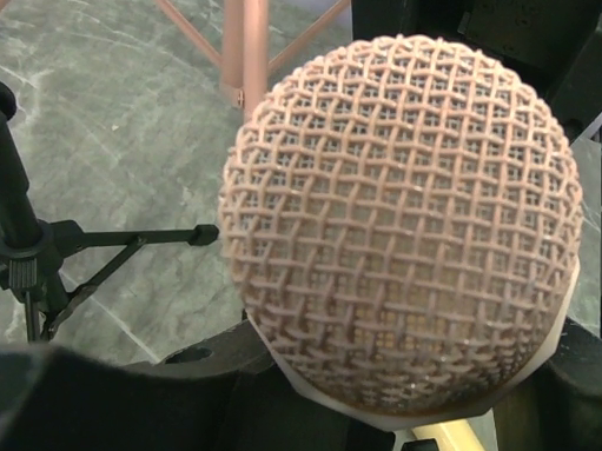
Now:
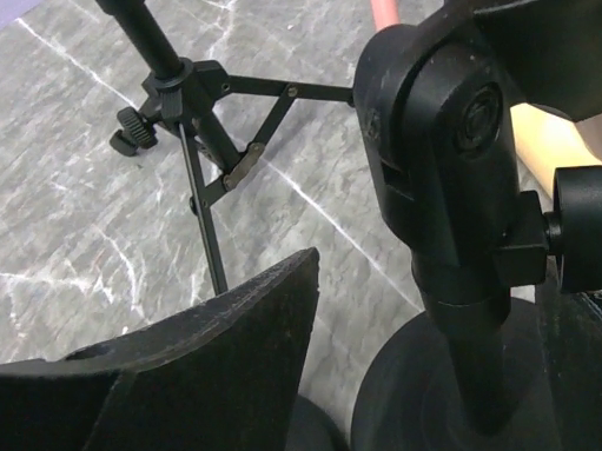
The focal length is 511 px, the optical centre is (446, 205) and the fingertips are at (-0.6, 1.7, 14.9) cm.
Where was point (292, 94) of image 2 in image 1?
[141, 243]
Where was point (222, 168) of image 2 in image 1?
[46, 314]
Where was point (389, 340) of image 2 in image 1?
out of view
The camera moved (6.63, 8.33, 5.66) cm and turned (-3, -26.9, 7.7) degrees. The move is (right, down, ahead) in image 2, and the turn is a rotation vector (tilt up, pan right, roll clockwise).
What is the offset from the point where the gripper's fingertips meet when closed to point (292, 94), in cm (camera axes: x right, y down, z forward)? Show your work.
Match in image 1: (141, 243)
Lens distortion: small
With the camera's turn undone = (141, 243) rotated by (3, 26.9, -7.7) degrees = (416, 232)
Shift in y = 232 − 94 = 138 px
Pixels from centre = 232 − 205 = 27 px
Depth = (focal length × move down − pixels from centre × move ahead) ÷ shift = (511 × 8.33 − 27 × 5.66) ÷ 138 = (4256.63 − 152.82) ÷ 138 = 4103.81 ÷ 138 = 29.7 cm
Right of the camera = (x − centre x) × depth ÷ focal length = (292 − 446) × 29.7 ÷ 511 = -9.0 cm
Down from the camera = (y − centre y) × depth ÷ focal length = (94 − 205) × 29.7 ÷ 511 = -6.5 cm
Offset = (right, down, depth) − fingertips = (-9.0, -6.5, 29.7) − (-0.6, 1.7, 14.9) = (-8.4, -8.2, 14.8) cm
Between the fingers? no
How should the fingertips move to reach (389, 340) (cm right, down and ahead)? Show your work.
Match in image 1: out of view, so can't triangulate
Estimated depth ≈ 23.4 cm
Right of the camera = (x − centre x) × depth ÷ focal length = (389 − 446) × 23.4 ÷ 511 = -2.6 cm
Down from the camera = (y − centre y) × depth ÷ focal length = (340 − 205) × 23.4 ÷ 511 = 6.2 cm
Offset = (right, down, depth) − fingertips = (-2.6, 6.2, 23.4) − (-0.6, 1.7, 14.9) = (-2.0, 4.5, 8.5) cm
Between the fingers? no
